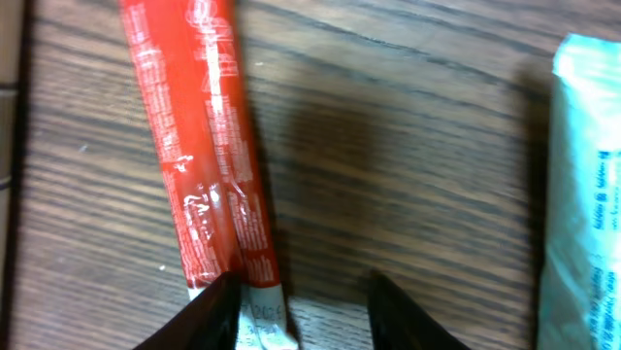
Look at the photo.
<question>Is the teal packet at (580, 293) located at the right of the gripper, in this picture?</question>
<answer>yes</answer>
